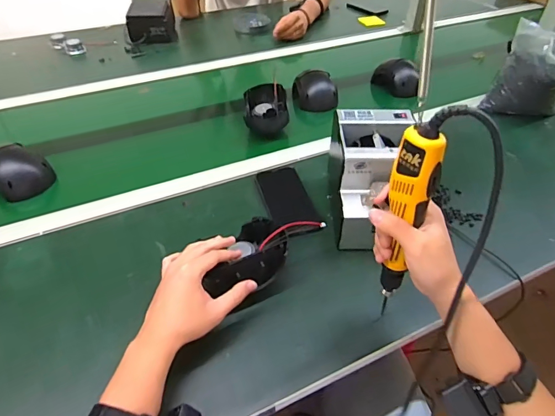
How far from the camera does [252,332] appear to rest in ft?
1.771

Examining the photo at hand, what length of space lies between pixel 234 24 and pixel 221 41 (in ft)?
0.273

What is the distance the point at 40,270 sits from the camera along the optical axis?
613 mm

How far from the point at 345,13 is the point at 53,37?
3.112 ft

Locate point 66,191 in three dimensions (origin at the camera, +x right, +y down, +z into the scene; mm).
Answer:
(-466, -36, 919)

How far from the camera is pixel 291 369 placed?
51.4 cm

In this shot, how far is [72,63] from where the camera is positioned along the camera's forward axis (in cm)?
111.7

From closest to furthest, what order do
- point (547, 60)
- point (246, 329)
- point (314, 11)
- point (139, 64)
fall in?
point (246, 329)
point (547, 60)
point (139, 64)
point (314, 11)

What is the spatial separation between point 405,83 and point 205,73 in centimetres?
56.2

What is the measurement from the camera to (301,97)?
94.0cm

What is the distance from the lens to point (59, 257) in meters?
0.630

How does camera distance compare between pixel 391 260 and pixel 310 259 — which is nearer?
pixel 391 260

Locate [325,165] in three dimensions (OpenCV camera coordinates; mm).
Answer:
(92, -81, 767)

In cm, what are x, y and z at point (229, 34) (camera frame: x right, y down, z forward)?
(-15.2, -55.3, 130.4)

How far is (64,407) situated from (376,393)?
45.2 centimetres

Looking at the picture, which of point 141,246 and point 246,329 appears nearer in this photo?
point 246,329

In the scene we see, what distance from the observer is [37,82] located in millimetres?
1050

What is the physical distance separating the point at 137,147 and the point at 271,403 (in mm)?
760

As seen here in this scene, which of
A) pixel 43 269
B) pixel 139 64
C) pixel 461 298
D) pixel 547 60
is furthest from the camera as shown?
pixel 139 64

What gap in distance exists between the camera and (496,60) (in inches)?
46.90

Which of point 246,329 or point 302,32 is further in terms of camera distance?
point 302,32

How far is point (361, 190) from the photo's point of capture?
0.603 m

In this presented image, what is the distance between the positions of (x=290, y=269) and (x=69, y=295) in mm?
314
